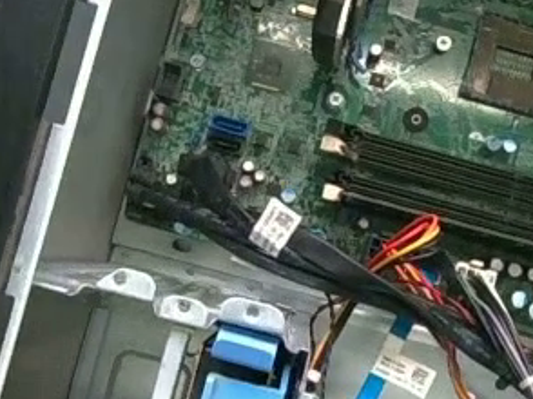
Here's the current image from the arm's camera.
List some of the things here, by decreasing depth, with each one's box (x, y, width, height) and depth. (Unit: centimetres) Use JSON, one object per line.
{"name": "black cable bundle", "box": [127, 151, 373, 215], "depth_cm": 26.1}
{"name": "blue plastic latch", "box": [210, 325, 69, 47], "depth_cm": 18.6}

